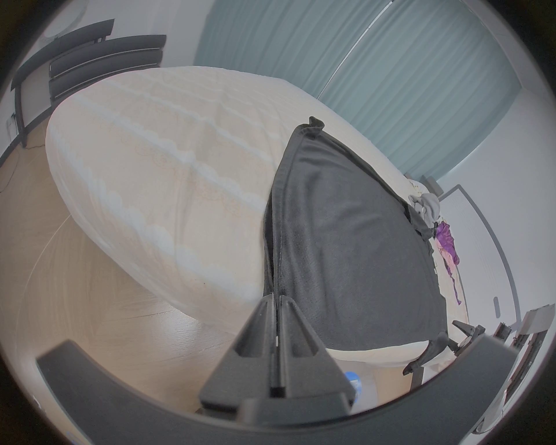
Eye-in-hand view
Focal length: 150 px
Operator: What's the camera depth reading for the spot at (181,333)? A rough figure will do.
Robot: 33cm
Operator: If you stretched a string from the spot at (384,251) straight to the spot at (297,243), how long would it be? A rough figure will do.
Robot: 16cm
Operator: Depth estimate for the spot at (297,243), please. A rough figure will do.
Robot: 14cm
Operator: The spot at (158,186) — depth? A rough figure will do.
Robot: 11cm
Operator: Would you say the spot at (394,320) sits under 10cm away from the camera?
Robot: no
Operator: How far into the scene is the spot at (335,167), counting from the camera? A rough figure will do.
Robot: 27cm
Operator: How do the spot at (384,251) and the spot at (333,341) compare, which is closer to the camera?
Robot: the spot at (333,341)
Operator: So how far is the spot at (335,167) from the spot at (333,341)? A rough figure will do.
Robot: 28cm
